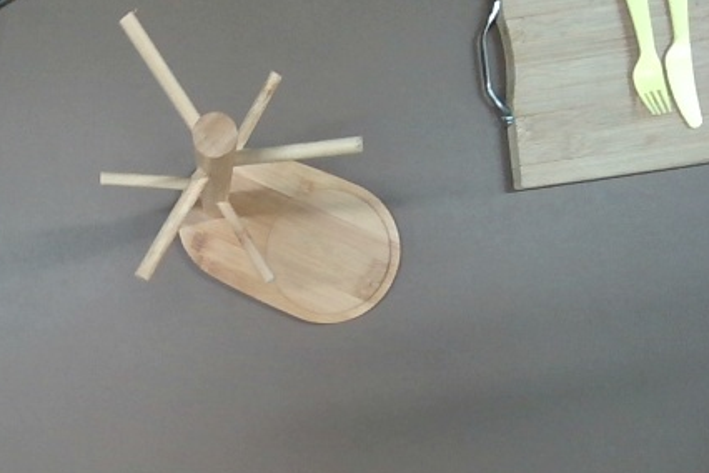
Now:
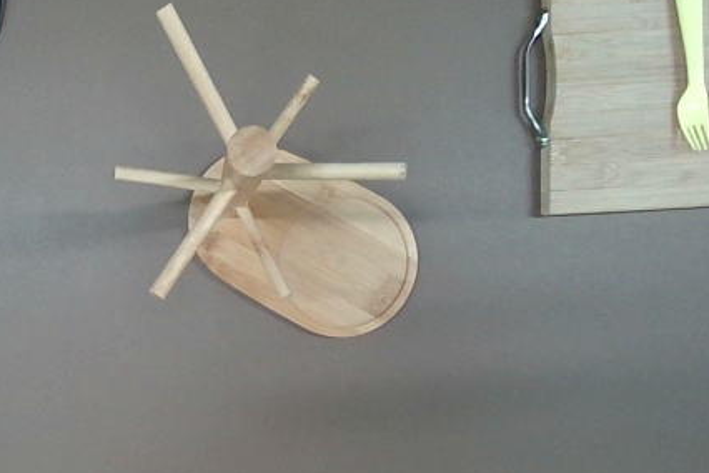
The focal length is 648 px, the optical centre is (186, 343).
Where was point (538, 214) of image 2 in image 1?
[511, 189]
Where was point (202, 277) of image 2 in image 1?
[194, 277]
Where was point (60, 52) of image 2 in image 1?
[46, 79]
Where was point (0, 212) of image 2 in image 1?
[1, 232]
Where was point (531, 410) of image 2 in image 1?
[526, 379]
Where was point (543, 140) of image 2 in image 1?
[508, 119]
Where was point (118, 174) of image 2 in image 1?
[104, 179]
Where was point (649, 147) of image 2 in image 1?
[611, 116]
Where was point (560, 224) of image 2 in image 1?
[533, 196]
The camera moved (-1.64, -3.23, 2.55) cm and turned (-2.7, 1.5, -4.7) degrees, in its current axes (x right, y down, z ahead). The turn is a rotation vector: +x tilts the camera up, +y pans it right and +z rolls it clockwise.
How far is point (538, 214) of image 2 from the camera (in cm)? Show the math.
In image 1: (511, 189)
Lens distortion: small
Without the rotation = (511, 189) rotated by (2.7, -1.5, 4.7) degrees = (506, 185)
Disparity in x = 506 - 538 = -32 px
Pixels from centre = 506 - 186 = 320 px
Depth = (focal length × move right - pixels from centre × move ahead) / disparity = (648 × (-1.64) - 320 × 2.55) / (-32) = (-1062.72 - 816) / (-32) = -1878.72 / (-32) = 58.7 cm
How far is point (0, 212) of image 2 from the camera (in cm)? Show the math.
In image 1: (1, 232)
Lens distortion: small
Without the rotation = (1, 232) rotated by (2.7, -1.5, 4.7) degrees = (-8, 184)
Disparity in y = 184 - 212 = -28 px
Pixels from centre = 184 - 343 = -159 px
Depth = (focal length × move down - pixels from centre × move ahead) / disparity = (648 × (-3.23) - (-159) × 2.55) / (-28) = (-2093.04 - (-405.45)) / (-28) = -1687.59 / (-28) = 60.3 cm
